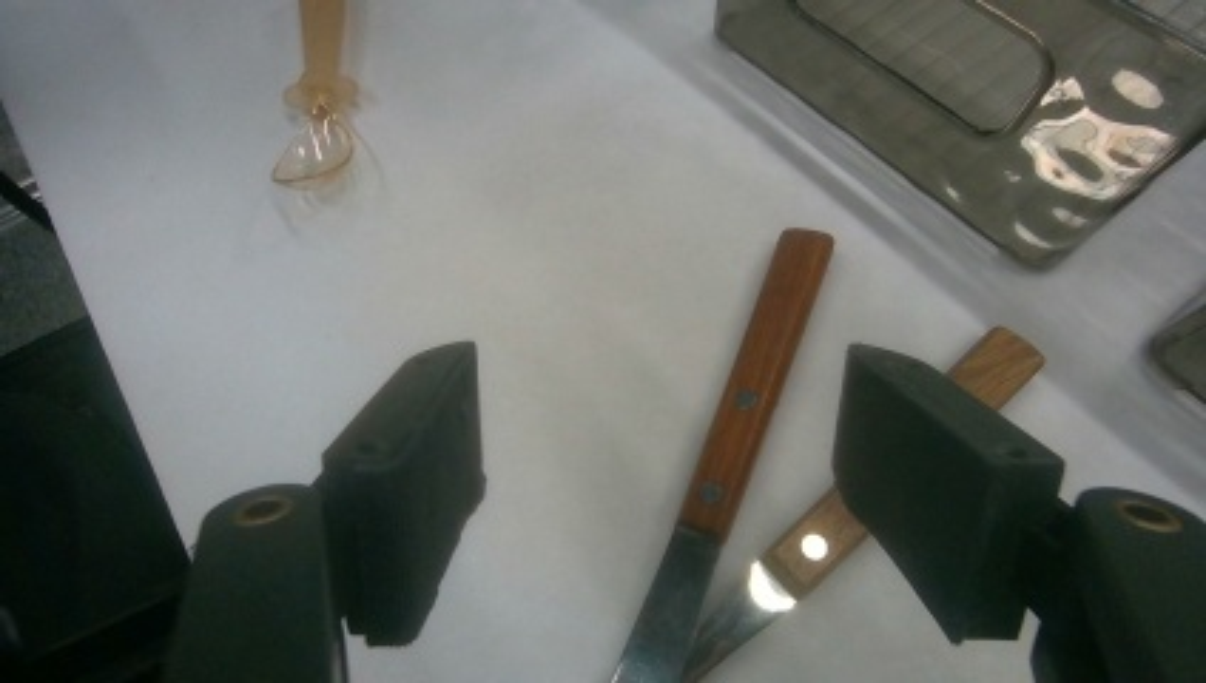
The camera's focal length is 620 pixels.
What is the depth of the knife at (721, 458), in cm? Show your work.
Actual span ≈ 1.2 cm
Edge pixels: (704, 452), (749, 469)
Span in pixels = √((749 - 704)² + (469 - 452)²) = 48 px
Distance = focal length × actual span / span in pixels = 620 × 1.2 / 48 = 15.5 cm
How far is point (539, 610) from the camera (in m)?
0.155
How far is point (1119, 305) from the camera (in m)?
0.186
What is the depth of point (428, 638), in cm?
15.3
